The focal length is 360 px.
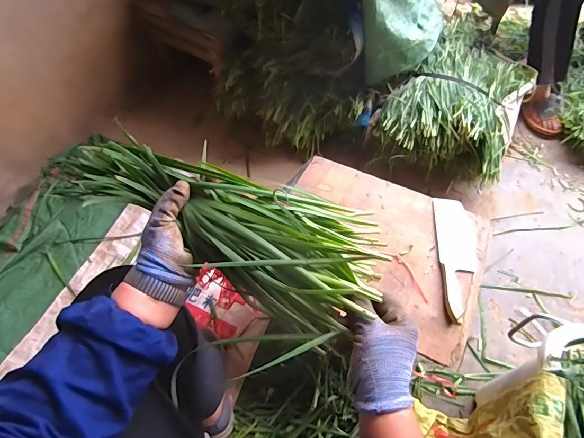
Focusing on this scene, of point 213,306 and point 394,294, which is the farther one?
point 213,306

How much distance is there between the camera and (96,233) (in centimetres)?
109.9

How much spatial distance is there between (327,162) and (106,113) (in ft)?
2.753

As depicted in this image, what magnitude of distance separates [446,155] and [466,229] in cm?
37.1

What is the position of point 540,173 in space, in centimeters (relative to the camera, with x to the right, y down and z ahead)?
(84.8, -15.3, 121.1)

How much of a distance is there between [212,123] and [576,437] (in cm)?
125.3

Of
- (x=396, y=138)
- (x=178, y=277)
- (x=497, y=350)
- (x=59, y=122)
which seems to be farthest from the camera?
(x=59, y=122)

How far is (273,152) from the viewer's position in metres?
1.244

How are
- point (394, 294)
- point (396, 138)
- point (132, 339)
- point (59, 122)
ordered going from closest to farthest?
point (132, 339), point (394, 294), point (396, 138), point (59, 122)

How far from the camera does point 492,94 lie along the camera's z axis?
111.6cm

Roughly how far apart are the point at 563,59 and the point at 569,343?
3.646 ft

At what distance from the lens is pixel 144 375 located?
40.3cm

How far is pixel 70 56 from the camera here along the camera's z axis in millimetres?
1118

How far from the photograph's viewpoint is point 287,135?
1132 mm

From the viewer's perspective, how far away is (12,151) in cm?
109.4

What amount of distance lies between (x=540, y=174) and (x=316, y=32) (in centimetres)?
87.7

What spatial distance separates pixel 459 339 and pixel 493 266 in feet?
1.587

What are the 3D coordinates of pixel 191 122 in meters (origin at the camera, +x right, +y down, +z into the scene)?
(-0.350, -0.338, 1.309)

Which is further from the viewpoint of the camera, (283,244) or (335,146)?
(335,146)

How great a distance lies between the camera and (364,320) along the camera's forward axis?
15.14 inches

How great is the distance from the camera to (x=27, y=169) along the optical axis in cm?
115.1

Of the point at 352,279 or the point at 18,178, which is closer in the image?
the point at 352,279

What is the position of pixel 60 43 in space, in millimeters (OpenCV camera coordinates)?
(-661, -502, 1082)
